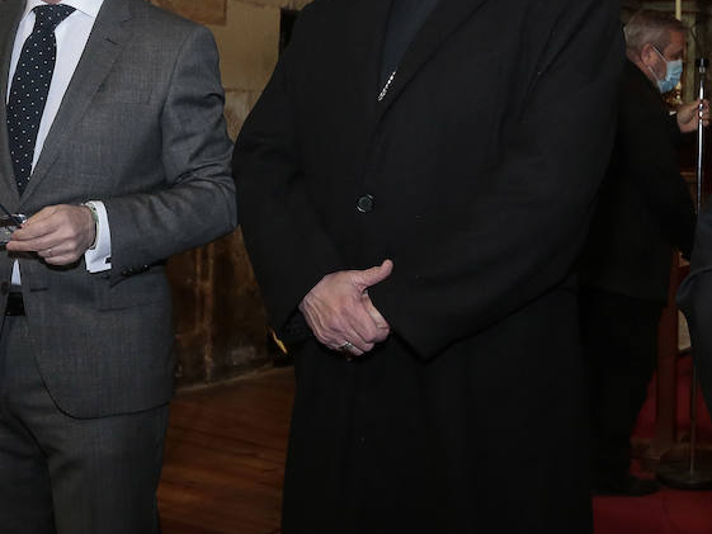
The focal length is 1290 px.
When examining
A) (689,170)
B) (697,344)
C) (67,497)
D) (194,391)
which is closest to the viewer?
(697,344)

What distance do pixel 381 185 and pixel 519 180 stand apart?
229mm

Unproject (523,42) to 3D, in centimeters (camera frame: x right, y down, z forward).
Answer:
(26, -36, 202)

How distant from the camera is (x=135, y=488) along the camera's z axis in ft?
7.41

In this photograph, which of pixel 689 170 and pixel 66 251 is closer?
pixel 66 251

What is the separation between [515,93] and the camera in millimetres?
2018

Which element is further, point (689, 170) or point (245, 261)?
point (245, 261)

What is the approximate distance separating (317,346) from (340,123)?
1.18 feet

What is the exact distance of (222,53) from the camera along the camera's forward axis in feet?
22.1

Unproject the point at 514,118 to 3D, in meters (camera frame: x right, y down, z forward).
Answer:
(0.25, -0.23, 2.01)

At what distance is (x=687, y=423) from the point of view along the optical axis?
17.7ft

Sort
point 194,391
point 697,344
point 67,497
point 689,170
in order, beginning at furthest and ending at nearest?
point 194,391
point 689,170
point 67,497
point 697,344

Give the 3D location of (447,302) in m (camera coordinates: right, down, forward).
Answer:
(0.13, 0.05, 1.88)

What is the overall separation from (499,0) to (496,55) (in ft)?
0.35

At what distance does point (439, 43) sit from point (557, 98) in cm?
21

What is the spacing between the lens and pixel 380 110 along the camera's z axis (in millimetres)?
2043

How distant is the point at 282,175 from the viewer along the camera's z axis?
86.1 inches

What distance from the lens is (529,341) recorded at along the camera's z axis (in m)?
1.99

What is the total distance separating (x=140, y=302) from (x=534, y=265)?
73 centimetres

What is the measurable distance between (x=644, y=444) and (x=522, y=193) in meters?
3.48

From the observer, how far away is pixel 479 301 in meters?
1.89

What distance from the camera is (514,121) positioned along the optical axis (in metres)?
2.01
